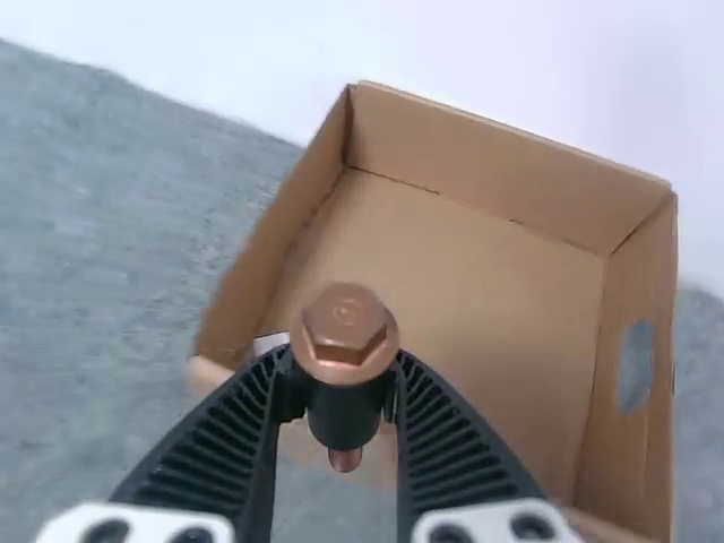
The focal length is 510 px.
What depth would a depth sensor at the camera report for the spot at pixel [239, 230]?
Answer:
Close to 31.7 centimeters.
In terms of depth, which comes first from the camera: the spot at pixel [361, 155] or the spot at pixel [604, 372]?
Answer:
The spot at pixel [604, 372] is nearer the lens.
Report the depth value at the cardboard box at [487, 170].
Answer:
The cardboard box at [487, 170] sits about 30.9 centimeters away.
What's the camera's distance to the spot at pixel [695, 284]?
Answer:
Maybe 34.1 centimeters.
